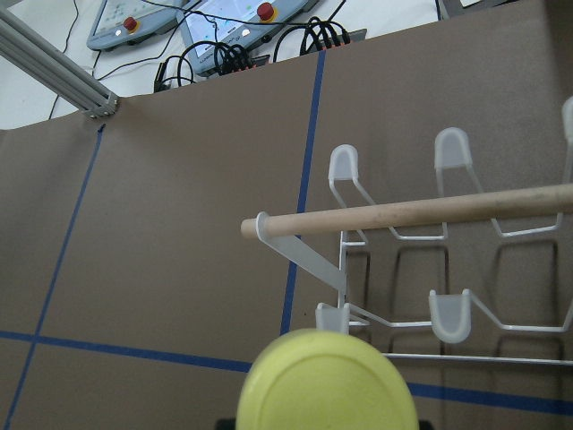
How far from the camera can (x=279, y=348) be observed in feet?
0.449

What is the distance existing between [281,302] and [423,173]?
0.196 m

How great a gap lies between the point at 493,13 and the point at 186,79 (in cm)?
52.5

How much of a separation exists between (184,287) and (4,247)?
0.415 metres

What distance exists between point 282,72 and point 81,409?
0.496 metres

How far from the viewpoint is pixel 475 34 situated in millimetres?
451

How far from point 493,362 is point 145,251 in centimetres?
42.3

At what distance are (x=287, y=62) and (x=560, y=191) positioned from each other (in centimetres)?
44.1

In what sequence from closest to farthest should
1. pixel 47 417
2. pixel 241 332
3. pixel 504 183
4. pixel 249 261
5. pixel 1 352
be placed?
pixel 504 183 → pixel 241 332 → pixel 249 261 → pixel 47 417 → pixel 1 352

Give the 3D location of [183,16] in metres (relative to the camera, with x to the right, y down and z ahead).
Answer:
(-0.219, -0.413, 0.867)

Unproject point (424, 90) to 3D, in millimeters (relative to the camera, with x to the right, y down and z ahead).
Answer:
(150, -135, 454)

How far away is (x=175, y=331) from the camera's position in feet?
1.572

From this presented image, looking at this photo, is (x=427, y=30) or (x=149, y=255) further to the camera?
(x=149, y=255)

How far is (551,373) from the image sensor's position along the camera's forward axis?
0.309 m

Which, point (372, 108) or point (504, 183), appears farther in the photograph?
point (372, 108)

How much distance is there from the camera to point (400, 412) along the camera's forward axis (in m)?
0.125

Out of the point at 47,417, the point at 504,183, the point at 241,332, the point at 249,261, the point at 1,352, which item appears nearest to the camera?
the point at 504,183

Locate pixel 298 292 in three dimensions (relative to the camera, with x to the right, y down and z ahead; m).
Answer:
(0.011, 0.081, 0.428)

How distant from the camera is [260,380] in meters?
0.132

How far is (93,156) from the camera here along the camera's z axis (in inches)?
27.10

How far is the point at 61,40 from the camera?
116.4 centimetres

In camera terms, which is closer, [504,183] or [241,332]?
[504,183]

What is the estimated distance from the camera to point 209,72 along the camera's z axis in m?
0.777
